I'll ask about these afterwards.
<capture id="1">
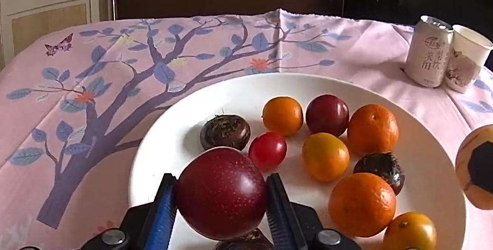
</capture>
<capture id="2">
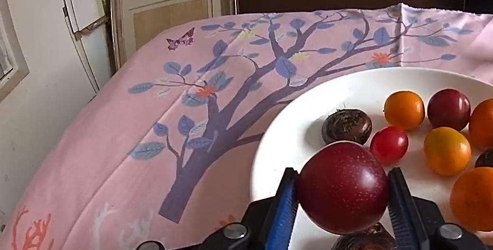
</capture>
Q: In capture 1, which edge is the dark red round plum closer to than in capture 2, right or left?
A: Left.
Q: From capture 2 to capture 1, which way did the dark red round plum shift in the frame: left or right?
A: Left.
